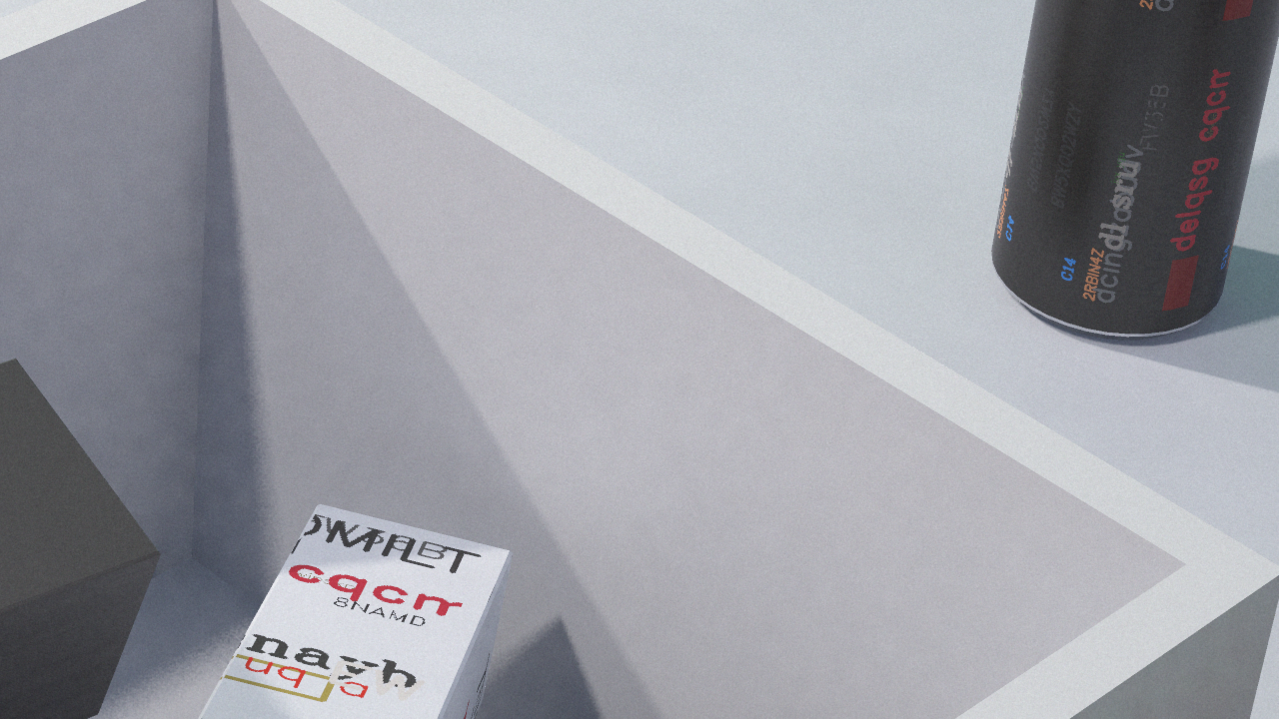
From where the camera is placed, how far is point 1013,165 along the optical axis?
1099 millimetres

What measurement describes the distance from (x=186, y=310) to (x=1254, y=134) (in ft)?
1.033

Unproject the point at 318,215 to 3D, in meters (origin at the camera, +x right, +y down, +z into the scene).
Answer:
(-0.072, -0.032, 0.894)

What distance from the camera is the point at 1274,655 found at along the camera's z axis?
99.8 centimetres

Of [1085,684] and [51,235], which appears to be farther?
[51,235]

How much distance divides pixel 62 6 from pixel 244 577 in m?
0.168

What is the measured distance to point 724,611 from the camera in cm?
84.6

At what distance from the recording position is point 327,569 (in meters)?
0.843

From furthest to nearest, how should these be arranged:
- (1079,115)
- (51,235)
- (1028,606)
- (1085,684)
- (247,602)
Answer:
(1079,115) → (247,602) → (51,235) → (1028,606) → (1085,684)

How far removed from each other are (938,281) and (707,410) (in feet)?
1.002

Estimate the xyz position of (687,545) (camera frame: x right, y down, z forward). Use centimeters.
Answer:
(1.0, 4.0, 84.6)

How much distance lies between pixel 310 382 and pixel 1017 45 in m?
0.380

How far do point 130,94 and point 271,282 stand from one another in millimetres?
59

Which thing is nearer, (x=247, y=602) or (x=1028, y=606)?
(x=1028, y=606)

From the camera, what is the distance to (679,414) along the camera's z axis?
2.729ft

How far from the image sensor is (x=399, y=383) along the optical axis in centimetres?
89.7

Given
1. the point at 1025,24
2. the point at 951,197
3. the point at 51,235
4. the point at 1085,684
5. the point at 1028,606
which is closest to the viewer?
the point at 1085,684

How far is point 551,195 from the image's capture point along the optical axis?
2.737ft

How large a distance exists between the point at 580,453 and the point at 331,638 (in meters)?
0.077

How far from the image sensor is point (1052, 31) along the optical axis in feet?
3.493

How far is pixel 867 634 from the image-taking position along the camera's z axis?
0.816 m

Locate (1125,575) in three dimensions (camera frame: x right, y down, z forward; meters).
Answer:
(0.092, 0.041, 0.757)
